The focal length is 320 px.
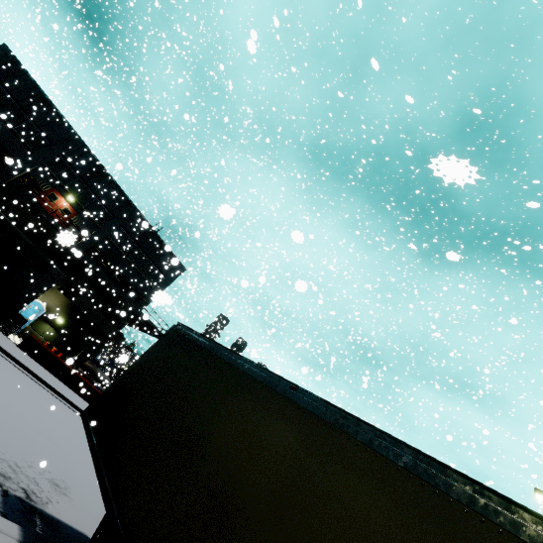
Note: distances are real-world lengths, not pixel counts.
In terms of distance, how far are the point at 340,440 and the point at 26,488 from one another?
7.78m

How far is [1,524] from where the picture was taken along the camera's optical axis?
4.99 metres

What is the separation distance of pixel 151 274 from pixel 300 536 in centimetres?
3416

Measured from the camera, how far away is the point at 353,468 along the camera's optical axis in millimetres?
3335

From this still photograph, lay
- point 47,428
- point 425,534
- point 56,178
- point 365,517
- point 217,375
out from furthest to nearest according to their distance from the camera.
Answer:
point 56,178, point 47,428, point 217,375, point 365,517, point 425,534

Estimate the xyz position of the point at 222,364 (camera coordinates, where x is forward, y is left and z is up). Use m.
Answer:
(5.93, 0.91, -1.71)

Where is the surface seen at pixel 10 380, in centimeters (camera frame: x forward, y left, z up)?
(1404, 1134, -469)

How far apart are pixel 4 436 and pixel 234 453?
8.28 m

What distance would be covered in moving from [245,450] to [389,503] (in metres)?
1.91

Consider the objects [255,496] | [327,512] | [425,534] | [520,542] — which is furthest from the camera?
[255,496]

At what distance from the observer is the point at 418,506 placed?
281cm

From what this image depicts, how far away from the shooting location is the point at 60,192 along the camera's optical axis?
29.0m

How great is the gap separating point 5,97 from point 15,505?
32796 mm

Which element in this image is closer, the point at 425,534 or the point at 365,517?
the point at 425,534

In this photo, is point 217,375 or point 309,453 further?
point 217,375

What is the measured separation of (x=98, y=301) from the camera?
3113 centimetres

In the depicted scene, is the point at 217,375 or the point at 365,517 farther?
the point at 217,375

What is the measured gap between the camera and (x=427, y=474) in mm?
2947

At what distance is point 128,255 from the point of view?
32535mm

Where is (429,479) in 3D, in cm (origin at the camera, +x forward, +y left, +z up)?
(291, -143, -187)

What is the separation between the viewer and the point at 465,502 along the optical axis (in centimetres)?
266

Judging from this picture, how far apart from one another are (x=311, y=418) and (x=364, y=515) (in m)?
1.19

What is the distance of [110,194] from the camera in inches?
1246
